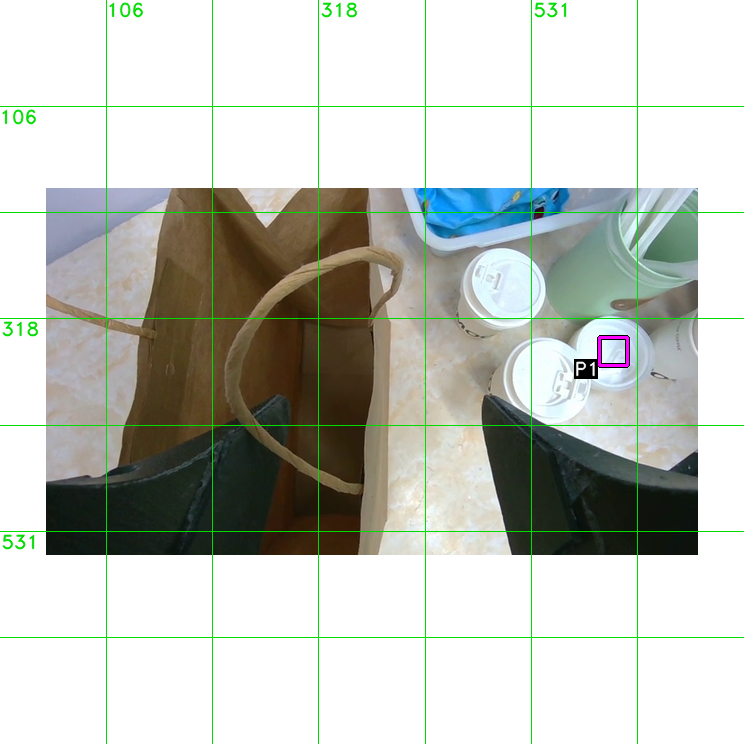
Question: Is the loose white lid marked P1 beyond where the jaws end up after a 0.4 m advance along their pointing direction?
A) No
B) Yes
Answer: A

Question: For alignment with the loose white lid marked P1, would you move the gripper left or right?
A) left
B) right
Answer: B

